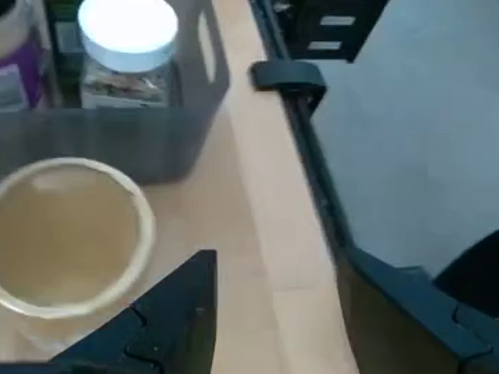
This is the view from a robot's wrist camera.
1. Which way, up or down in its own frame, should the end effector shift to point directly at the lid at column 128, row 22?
up
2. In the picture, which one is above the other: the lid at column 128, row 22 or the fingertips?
the lid at column 128, row 22
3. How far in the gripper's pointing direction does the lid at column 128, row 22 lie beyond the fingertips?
121 millimeters
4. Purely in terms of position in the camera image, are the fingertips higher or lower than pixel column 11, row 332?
higher
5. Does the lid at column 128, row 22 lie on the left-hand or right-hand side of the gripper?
left
